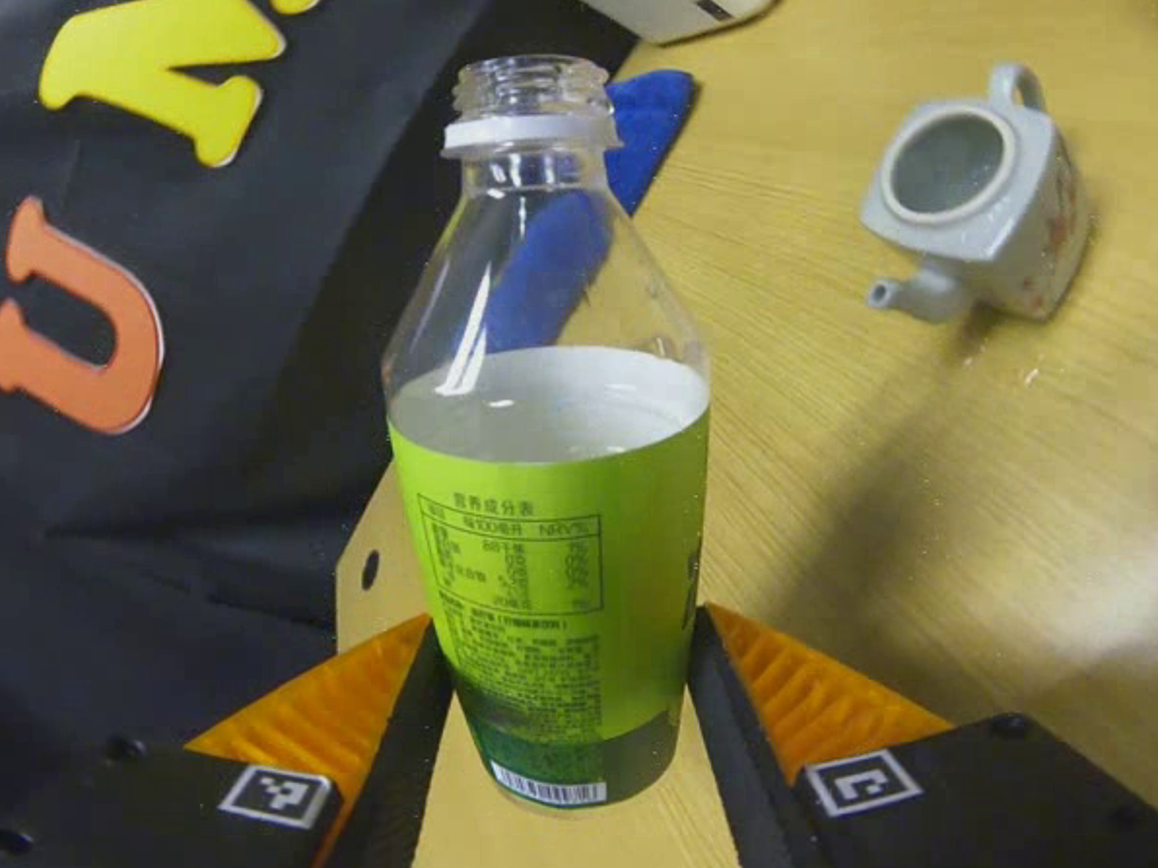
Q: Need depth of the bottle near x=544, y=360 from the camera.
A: 9.2 cm.
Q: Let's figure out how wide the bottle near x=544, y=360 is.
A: 5.1 cm.
